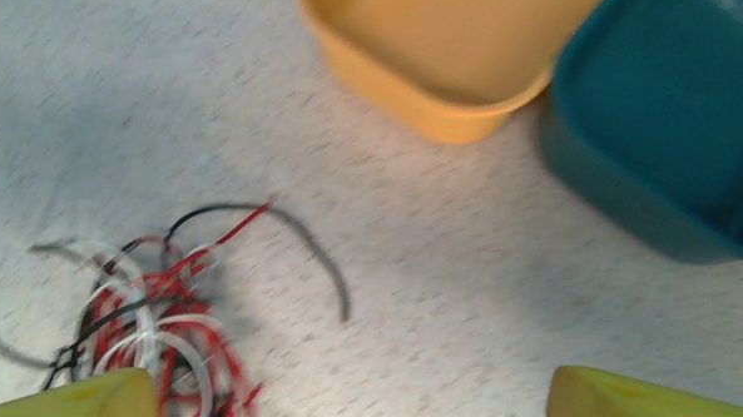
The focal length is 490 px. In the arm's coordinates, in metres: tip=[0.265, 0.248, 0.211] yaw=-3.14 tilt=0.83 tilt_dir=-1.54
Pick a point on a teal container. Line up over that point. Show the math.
Teal container: at (640, 130)
Where the gripper would land: (361, 399)
Error right in the picture ≈ 0.187 m
Error up in the picture ≈ 0.164 m
Picture right, in the arm's axes = (cos(yaw), sin(yaw)) = (cos(-3.14), sin(-3.14)) = (-1.000, -0.002)
Picture up, in the arm's axes = (-sin(yaw), cos(yaw)) = (0.002, -1.000)
Move = error right × picture right + error up × picture up = 0.187 × (-1.000, -0.002) + 0.164 × (0.002, -1.000) = (-0.187, -0.164) m
Goal = tip + move = (0.265, 0.248) + (-0.187, -0.164) = (0.078, 0.084) m
Distance to move = √((-0.187)² + (-0.164)²) = 0.249 m
Lined up before moving (within 0.02 m)? 0.249 ≥ 0.02, so no
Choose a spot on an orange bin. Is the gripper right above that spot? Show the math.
Orange bin: at (444, 11)
Where the gripper would land: (361, 399)
Error right in the picture ≈ 0.065 m
Error up in the picture ≈ 0.264 m
Picture right, in the arm's axes = (cos(yaw), sin(yaw)) = (cos(-3.14), sin(-3.14)) = (-1.000, -0.002)
Picture up, in the arm's axes = (-sin(yaw), cos(yaw)) = (0.002, -1.000)
Move = error right × picture right + error up × picture up = 0.065 × (-1.000, -0.002) + 0.264 × (0.002, -1.000) = (-0.064, -0.264) m
Goal = tip + move = (0.265, 0.248) + (-0.064, -0.264) = (0.201, -0.016) m
Distance to move = √((-0.064)² + (-0.264)²) = 0.272 m
Lined up (within 0.02 m)? 0.272 ≥ 0.02, so no
